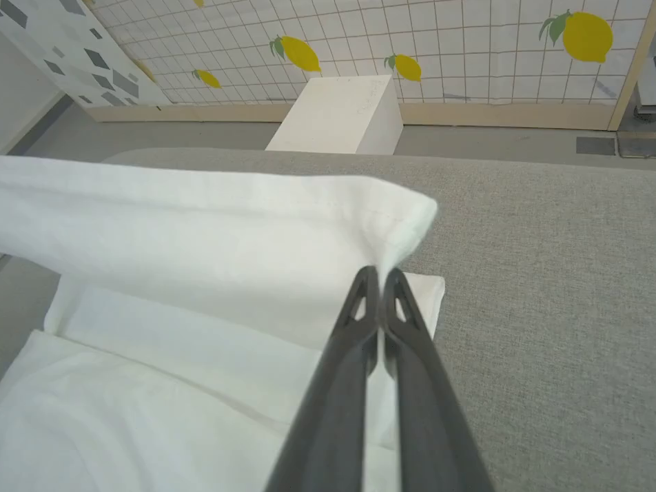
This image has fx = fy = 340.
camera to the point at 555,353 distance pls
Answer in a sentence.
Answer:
Measured from the camera, the point at 555,353 is 17.4 cm away.
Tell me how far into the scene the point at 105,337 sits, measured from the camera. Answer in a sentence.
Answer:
The camera's distance to the point at 105,337 comes out to 29.8 cm.
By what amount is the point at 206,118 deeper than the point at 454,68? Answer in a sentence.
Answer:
The depth of the point at 206,118 exceeds that of the point at 454,68 by 51.0 cm.
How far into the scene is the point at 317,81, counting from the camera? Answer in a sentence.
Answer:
The photo places the point at 317,81 at a depth of 84.8 cm.
